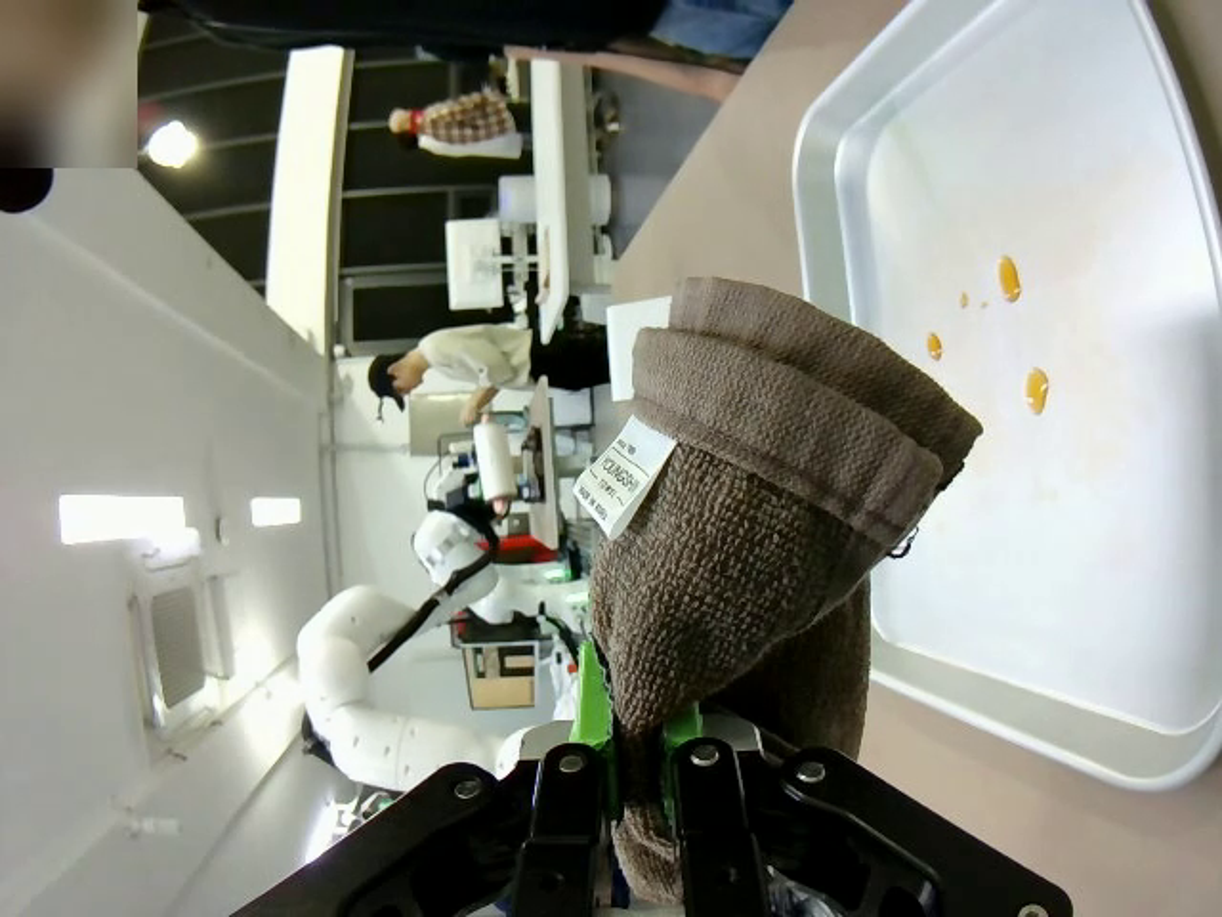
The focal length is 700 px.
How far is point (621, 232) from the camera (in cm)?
395.0
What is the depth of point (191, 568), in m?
2.917
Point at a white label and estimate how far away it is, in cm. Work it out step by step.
Location: (617, 482)
Edge pixels: (592, 517), (650, 431)
Apparent size = √((650 − 592)² + (517 − 431)²) = 104 px
True size ≈ 1.9 cm
Distance = focal length × true size / apparent size = 700 × 1.9 / 104 = 12.8 cm
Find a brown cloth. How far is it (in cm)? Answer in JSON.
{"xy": [812, 457], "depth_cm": 10.5}
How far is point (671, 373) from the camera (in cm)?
11.6
